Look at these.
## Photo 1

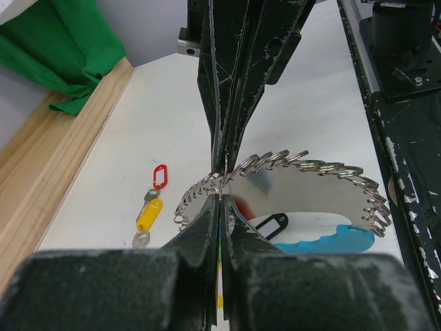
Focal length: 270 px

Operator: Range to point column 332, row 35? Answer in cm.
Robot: About 45.5 centimeters.
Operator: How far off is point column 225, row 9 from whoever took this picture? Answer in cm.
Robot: About 12.8 centimeters.
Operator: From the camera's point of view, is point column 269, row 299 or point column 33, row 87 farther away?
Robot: Point column 33, row 87.
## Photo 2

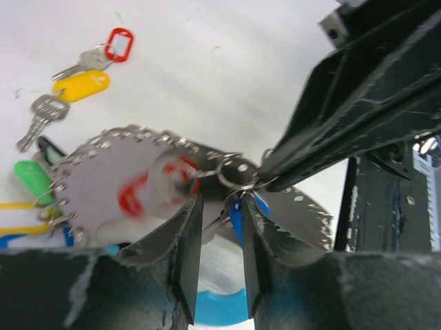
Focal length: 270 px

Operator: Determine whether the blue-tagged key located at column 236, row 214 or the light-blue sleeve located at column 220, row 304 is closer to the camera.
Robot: The blue-tagged key.
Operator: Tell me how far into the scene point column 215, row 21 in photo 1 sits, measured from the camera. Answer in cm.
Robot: About 13.1 centimeters.
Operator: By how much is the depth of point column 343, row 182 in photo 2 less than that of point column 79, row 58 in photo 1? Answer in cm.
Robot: 34.1 centimeters.
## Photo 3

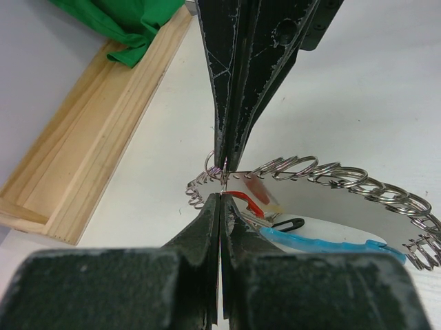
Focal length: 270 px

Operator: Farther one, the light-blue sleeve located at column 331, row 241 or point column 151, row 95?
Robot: Point column 151, row 95.
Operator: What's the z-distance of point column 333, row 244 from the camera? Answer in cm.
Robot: About 23.5 centimeters.
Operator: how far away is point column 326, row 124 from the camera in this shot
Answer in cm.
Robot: About 32.2 centimeters.
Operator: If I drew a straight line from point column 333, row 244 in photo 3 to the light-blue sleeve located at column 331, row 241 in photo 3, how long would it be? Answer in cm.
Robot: About 1.5 centimeters.
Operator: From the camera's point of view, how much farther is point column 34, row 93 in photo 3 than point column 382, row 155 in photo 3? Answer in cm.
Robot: About 30.1 centimeters.
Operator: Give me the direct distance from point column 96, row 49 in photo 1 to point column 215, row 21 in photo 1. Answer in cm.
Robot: About 61.3 centimeters.
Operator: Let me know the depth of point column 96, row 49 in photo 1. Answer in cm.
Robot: About 62.8 centimeters.
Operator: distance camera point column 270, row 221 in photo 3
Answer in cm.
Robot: About 27.8 centimeters.
